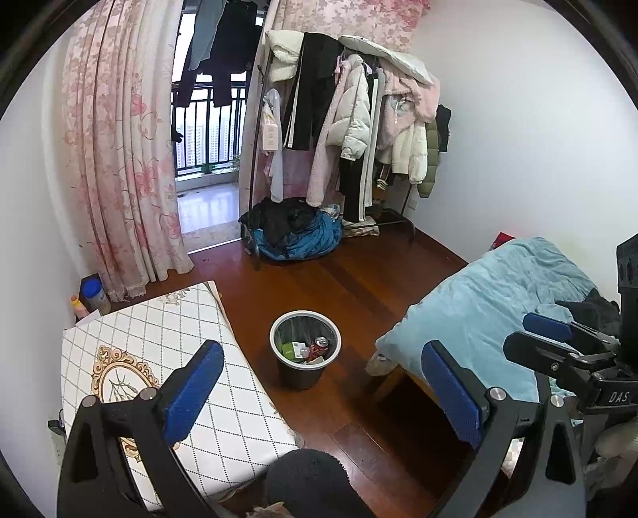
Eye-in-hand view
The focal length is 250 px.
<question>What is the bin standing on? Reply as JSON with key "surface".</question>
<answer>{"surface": "reddish-brown wood-look floor"}</answer>
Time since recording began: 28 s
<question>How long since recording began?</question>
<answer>It has been 28 seconds since recording began.</answer>
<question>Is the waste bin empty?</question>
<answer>No, there is some rubbish in it.</answer>
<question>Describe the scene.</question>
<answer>This is a bedroom with white walls, pink floral curtains and a balcony beyond an opening. Clothes hang on a rack near the curtains, with a blue bundle beneath it, and a waste bin stands in the middle of the floor. A table with a patterned white cover is on the left, light blue bedding is on the right, and black and blue robot grippers show at the bottom.</answer>
<question>The surface at (440,238) — depth, in cm?</question>
<answer>201 centimeters or so.</answer>
